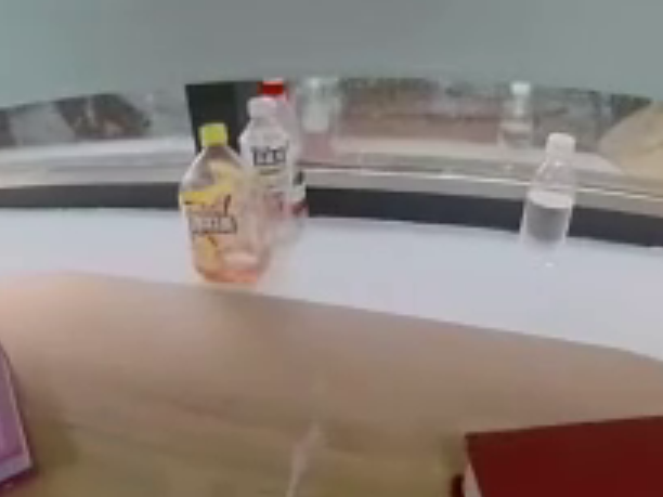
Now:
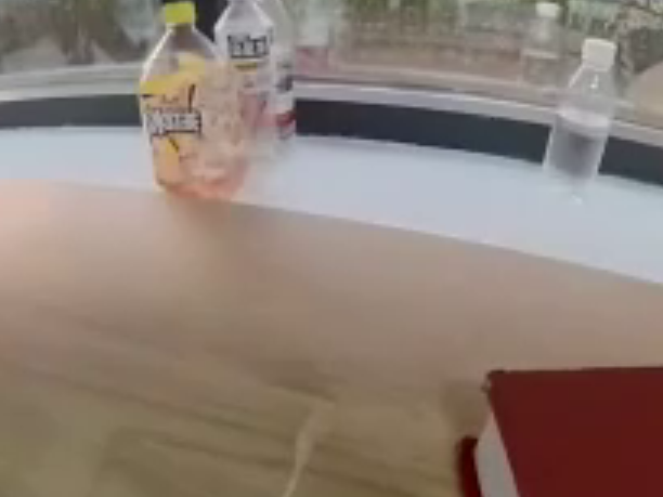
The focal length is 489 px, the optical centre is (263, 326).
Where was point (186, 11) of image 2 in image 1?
[218, 132]
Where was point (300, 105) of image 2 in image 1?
[310, 192]
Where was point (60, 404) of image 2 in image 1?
[165, 468]
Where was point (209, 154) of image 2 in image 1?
[240, 245]
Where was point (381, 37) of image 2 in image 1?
[375, 115]
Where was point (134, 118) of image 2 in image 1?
[166, 207]
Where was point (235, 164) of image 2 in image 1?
[262, 253]
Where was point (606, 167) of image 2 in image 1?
[573, 232]
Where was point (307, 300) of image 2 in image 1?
[337, 379]
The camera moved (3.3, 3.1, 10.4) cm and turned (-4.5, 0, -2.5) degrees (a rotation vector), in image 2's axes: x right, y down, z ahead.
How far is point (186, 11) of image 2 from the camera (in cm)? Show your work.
Match in image 1: (218, 132)
Lens distortion: too large to triangulate
Depth ≈ 42.2 cm
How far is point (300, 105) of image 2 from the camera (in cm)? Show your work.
Match in image 1: (310, 192)
Lens distortion: too large to triangulate
Depth ≈ 64.6 cm
